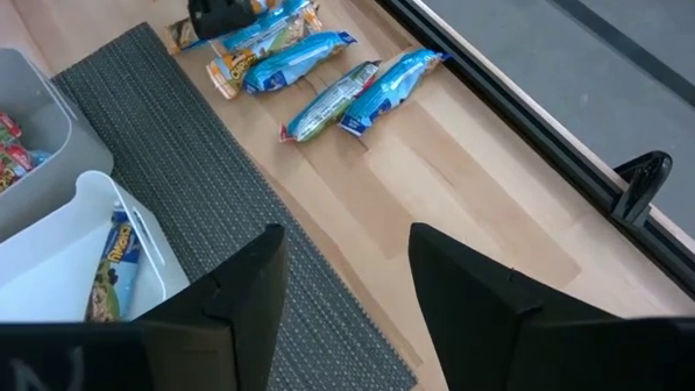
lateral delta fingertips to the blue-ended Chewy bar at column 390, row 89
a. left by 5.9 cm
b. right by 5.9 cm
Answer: b
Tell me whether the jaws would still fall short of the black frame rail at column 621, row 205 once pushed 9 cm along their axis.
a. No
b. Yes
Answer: b
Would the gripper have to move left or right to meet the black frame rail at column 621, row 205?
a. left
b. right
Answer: b
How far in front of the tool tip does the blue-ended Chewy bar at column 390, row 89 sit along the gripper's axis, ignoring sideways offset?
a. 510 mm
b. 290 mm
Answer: b
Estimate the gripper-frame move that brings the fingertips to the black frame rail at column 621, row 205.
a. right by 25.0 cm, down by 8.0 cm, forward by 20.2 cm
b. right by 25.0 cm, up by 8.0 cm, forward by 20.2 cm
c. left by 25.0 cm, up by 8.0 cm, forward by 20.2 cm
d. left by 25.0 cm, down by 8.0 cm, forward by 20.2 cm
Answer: a
